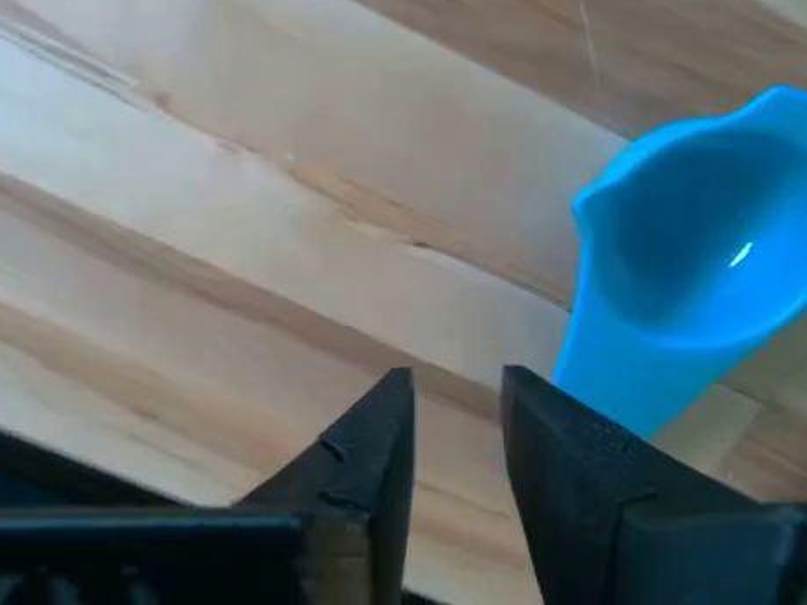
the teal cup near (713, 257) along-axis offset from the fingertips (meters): 0.055
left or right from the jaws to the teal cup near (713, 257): right
